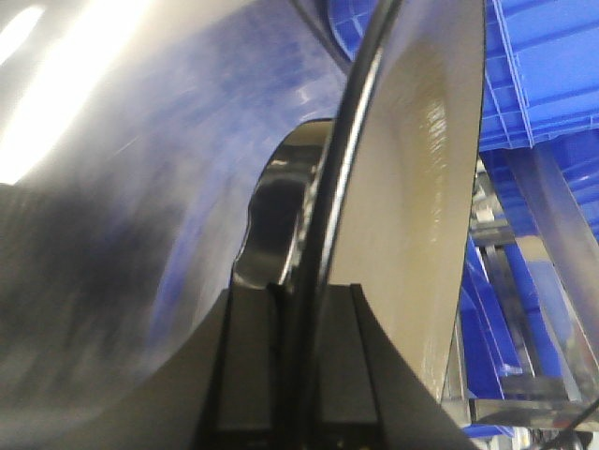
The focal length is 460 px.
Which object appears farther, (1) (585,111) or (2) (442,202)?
(1) (585,111)

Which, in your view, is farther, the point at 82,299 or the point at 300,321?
the point at 82,299

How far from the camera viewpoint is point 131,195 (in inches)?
9.98

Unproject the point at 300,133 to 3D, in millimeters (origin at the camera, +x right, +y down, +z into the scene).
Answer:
(4, -23, 149)

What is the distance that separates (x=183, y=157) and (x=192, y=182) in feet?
0.056

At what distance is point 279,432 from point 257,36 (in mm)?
349

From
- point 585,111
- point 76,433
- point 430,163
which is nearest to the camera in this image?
point 76,433

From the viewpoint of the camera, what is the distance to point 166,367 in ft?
0.260

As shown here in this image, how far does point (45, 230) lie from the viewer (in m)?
0.217

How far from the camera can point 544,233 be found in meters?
0.740

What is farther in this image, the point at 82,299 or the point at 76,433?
the point at 82,299

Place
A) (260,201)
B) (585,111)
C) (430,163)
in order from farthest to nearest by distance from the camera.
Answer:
(585,111), (430,163), (260,201)

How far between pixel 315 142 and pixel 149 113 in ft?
0.537

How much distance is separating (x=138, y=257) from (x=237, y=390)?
194 mm

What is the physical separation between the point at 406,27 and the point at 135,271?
7.61 inches

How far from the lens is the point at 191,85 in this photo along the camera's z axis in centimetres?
30.2

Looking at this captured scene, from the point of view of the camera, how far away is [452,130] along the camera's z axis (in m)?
0.209

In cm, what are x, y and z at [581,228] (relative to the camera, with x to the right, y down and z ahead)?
(45.0, 3.7, 70.4)

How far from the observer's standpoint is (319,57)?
46.3 cm

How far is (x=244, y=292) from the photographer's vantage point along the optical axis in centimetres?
10.4

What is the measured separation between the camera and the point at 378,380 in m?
0.078

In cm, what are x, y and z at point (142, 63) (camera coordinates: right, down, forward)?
(-8.5, -8.2, 26.8)
